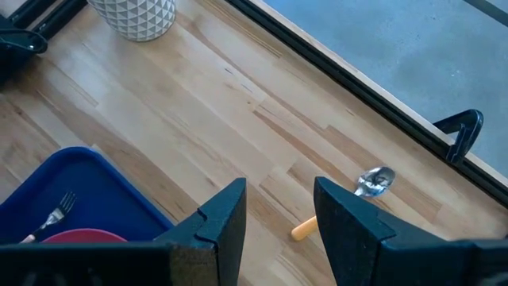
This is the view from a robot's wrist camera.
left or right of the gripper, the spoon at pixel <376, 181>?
right
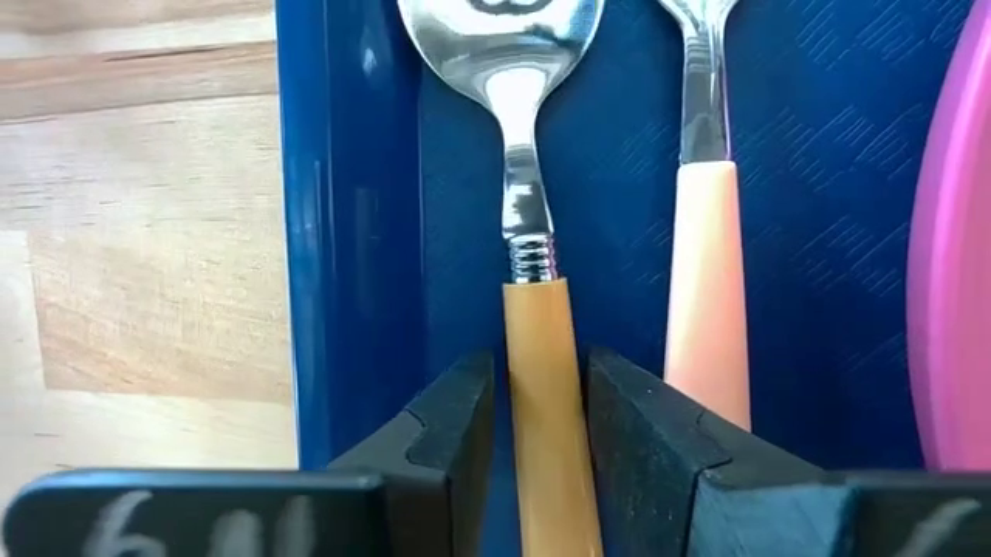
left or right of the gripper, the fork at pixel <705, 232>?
right
